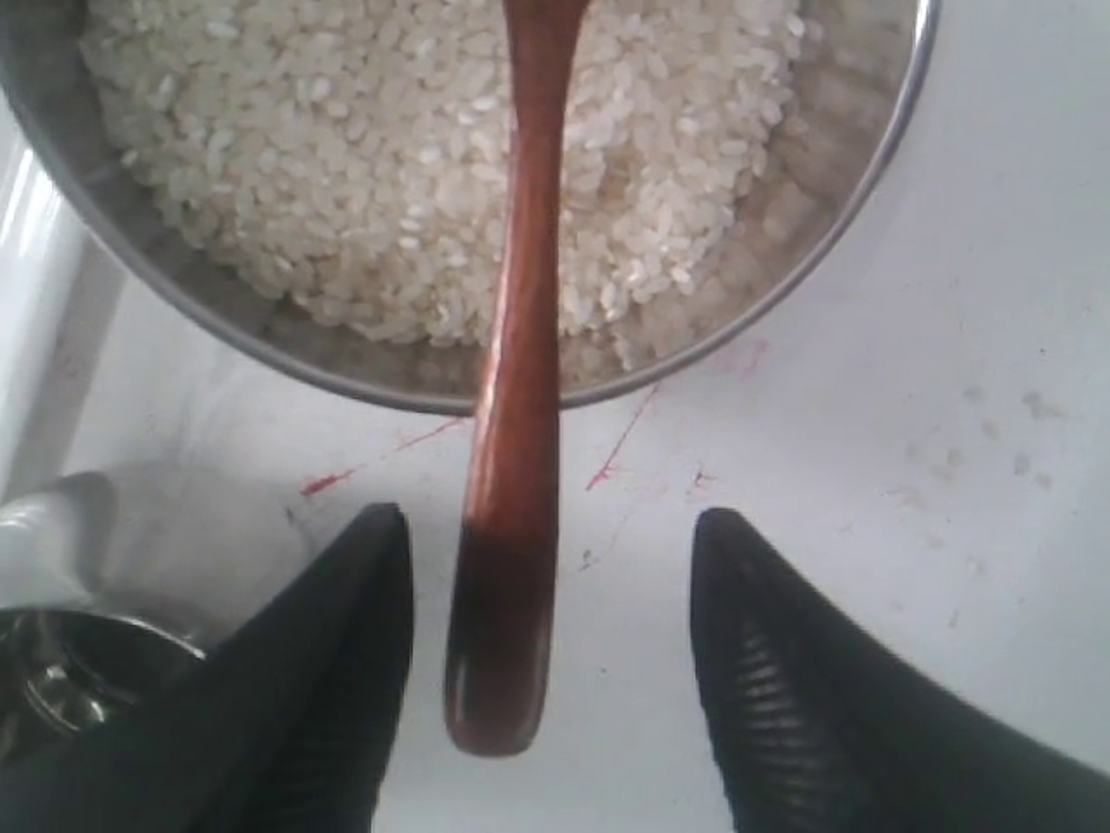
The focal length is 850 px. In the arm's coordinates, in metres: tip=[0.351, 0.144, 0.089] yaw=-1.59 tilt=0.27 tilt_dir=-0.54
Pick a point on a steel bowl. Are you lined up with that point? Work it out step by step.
Steel bowl: at (857, 77)
Where the gripper would land: (549, 605)
Error right in the image ≈ 0.053 m
Error up in the image ≈ 0.080 m
Image right, in the arm's axes = (cos(yaw), sin(yaw)) = (cos(-1.59), sin(-1.59)) = (-0.019, -1.000)
Image up, in the arm's axes = (-sin(yaw), cos(yaw)) = (1.000, -0.019)
Move = error right × image right + error up × image up = 0.053 × (-0.019, -1.000) + 0.080 × (1.000, -0.019) = (0.079, -0.055) m
New position = tip + move = (0.351, 0.144) + (0.079, -0.055) = (0.430, 0.089) m
Distance to move = √(0.079² + (-0.055)²) = 0.096 m
Lined up (within 0.02 m)? 0.096 ≥ 0.02, so no
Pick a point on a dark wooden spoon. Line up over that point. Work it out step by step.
Dark wooden spoon: at (498, 646)
Where the gripper would land: (549, 605)
Error right in the image ≈ -0.007 m
Error up in the image ≈ -0.005 m
Image right, in the arm's axes = (cos(yaw), sin(yaw)) = (cos(-1.59), sin(-1.59)) = (-0.019, -1.000)
Image up, in the arm's axes = (-sin(yaw), cos(yaw)) = (1.000, -0.019)
Move = error right × image right + error up × image up = -0.007 × (-0.019, -1.000) + (-0.005) × (1.000, -0.019) = (-0.005, 0.007) m
New position = tip + move = (0.351, 0.144) + (-0.005, 0.007) = (0.346, 0.151) m
Distance to move = √((-0.005)² + 0.007²) = 0.009 m
Already lined up (within 0.02 m)? 0.009 < 0.02, so yes
